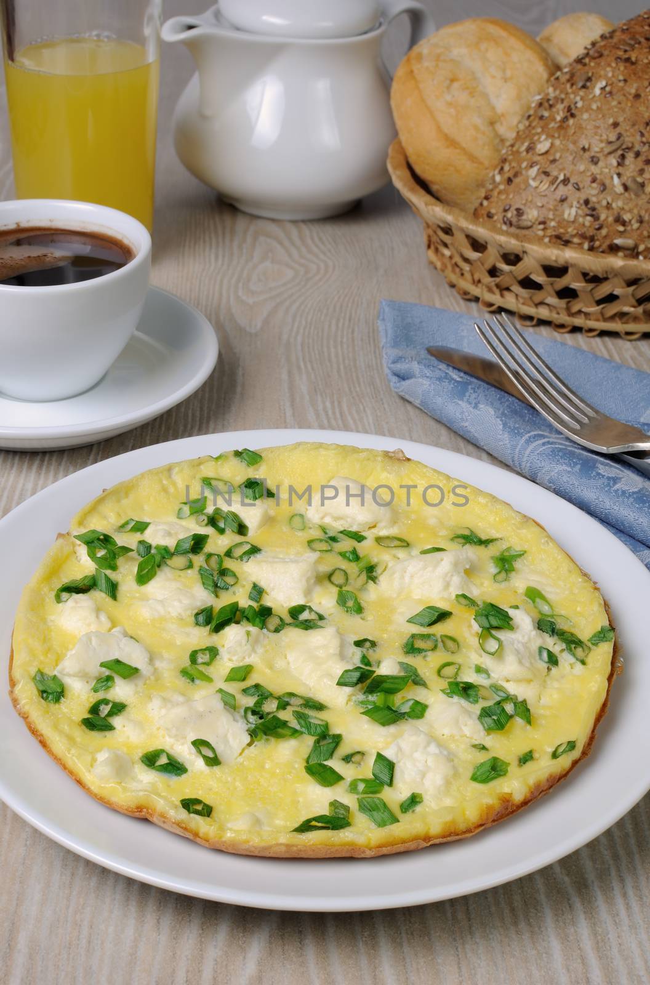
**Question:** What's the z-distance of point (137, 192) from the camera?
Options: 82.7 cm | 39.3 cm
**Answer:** 82.7 cm

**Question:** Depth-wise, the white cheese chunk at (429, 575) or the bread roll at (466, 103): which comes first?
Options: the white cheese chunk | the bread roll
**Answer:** the white cheese chunk

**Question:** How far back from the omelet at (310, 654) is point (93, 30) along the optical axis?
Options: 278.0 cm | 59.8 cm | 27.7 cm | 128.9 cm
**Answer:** 27.7 cm

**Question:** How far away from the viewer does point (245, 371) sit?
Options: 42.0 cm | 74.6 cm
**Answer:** 74.6 cm

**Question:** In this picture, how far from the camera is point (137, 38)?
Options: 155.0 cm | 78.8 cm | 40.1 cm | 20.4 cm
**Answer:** 78.8 cm

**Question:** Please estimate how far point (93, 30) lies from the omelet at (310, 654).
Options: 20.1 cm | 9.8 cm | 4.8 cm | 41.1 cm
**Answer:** 41.1 cm

